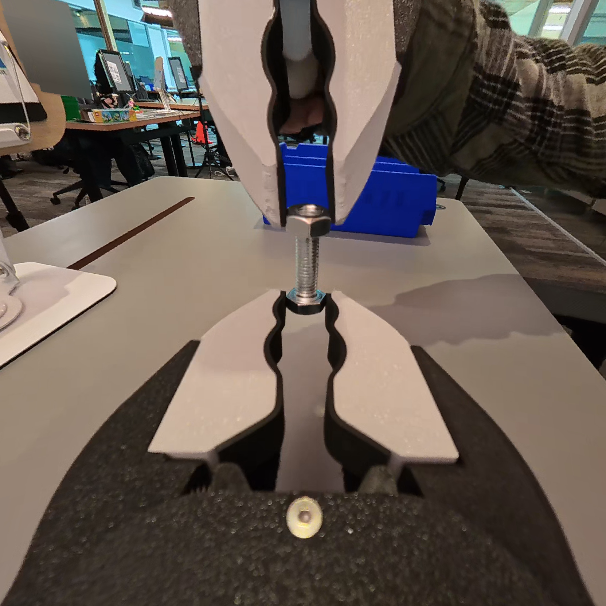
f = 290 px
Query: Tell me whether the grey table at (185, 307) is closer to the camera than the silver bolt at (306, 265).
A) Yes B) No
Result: B
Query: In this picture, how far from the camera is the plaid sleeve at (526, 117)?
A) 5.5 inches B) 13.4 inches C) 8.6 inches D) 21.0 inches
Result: C
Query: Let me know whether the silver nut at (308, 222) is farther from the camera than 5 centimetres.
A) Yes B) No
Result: A
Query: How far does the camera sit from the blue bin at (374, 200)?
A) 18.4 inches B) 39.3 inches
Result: A
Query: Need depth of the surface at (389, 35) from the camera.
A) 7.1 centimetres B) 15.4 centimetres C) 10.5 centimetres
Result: C
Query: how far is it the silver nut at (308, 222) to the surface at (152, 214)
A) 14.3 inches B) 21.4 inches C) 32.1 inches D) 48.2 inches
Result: B
